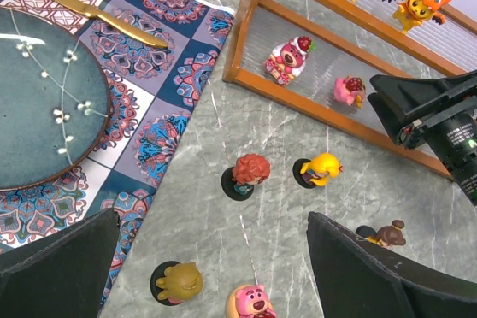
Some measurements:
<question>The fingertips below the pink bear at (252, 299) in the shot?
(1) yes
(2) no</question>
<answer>2</answer>
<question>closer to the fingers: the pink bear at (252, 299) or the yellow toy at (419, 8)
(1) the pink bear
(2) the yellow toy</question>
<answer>1</answer>
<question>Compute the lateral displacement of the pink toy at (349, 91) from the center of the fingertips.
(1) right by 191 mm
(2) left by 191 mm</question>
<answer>1</answer>
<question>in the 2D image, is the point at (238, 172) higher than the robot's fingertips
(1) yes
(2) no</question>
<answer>1</answer>
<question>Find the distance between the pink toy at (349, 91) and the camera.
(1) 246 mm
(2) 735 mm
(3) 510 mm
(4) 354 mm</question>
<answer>3</answer>
